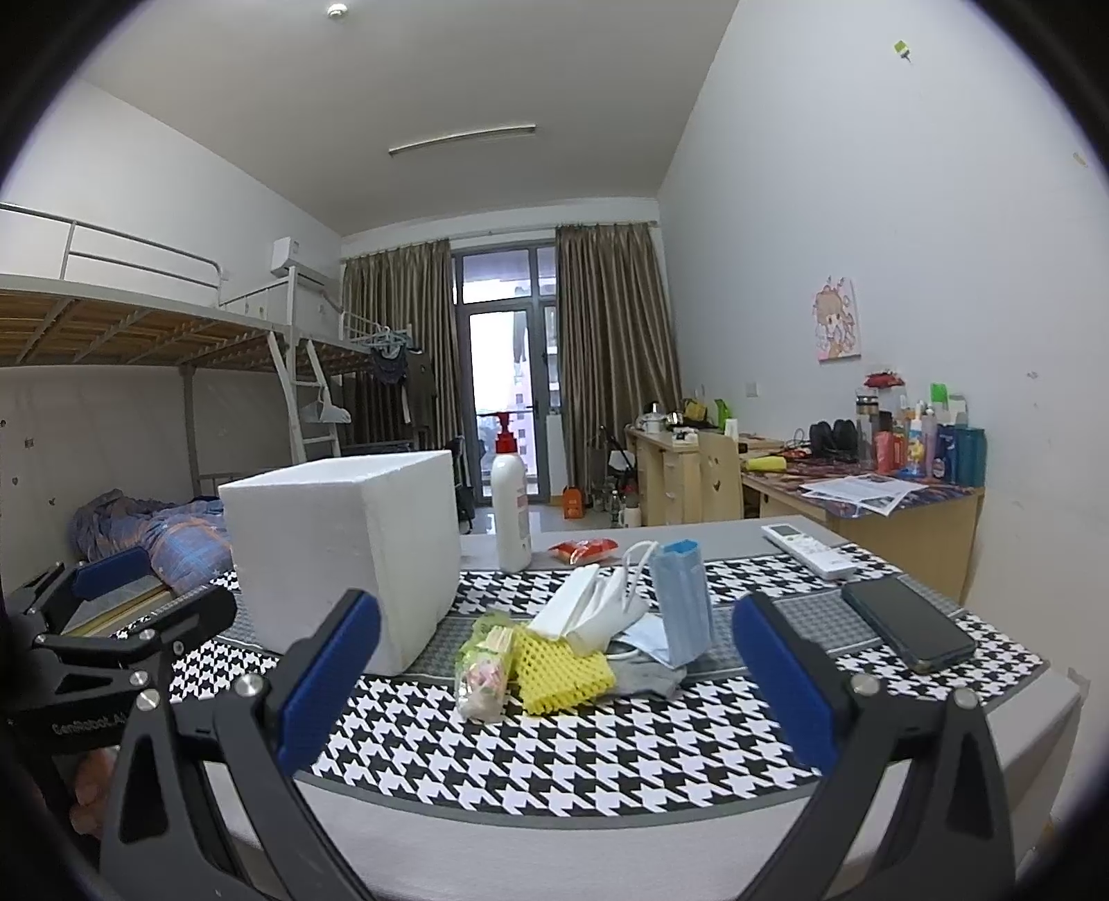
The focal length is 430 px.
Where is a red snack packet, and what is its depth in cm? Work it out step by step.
Pixel: (583, 549)
Edges: (552, 553), (615, 549)
Span in the image = sqrt((615 - 552)^2 + (553 - 549)^2) = 63 px
Actual span: about 8.5 cm
Distance = focal length * actual span / span in the image = 430 * 8.5 / 63 = 58.0 cm
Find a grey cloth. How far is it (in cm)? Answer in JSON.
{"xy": [649, 676], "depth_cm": 26.6}
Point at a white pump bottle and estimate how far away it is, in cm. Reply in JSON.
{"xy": [510, 506], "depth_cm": 50.9}
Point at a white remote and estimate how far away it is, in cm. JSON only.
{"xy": [808, 549], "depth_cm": 44.9}
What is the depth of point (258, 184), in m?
2.29
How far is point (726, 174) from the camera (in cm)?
196.6
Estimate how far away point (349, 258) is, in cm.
383.1
